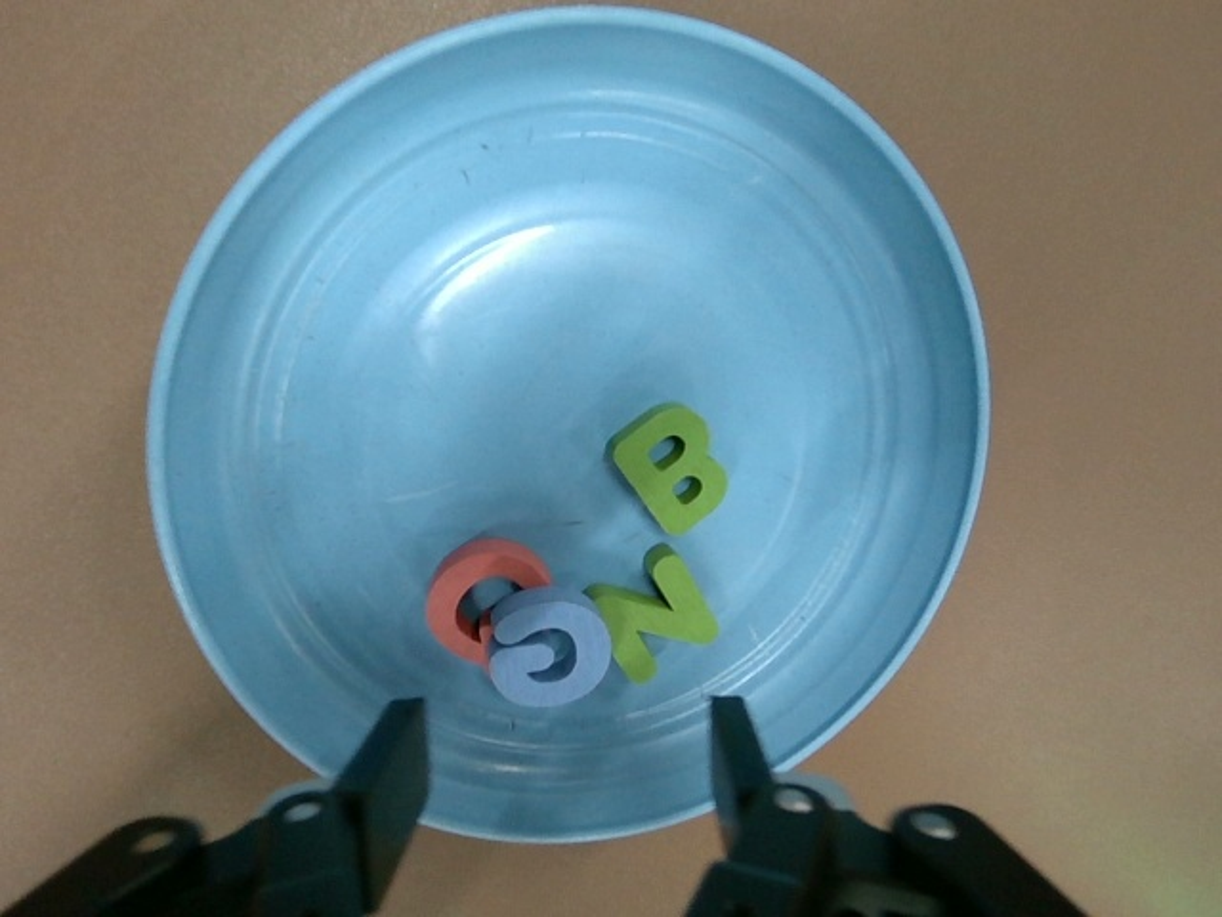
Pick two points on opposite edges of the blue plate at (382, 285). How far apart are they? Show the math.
Physical size ~ 19.3 cm
Edges: (147, 425), (988, 425)
Size in the image = 988 - 147 = 841 px
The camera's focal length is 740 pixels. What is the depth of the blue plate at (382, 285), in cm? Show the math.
Distance = focal length * physical size / size in the image = 740 * 19.3 / 841 = 17.0 cm
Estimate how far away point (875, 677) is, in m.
0.204
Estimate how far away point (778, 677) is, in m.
0.213
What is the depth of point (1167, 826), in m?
0.287
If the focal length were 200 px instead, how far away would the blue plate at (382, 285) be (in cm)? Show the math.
Distance = focal length * physical size / size in the image = 200 * 19.3 / 841 = 4.6 cm
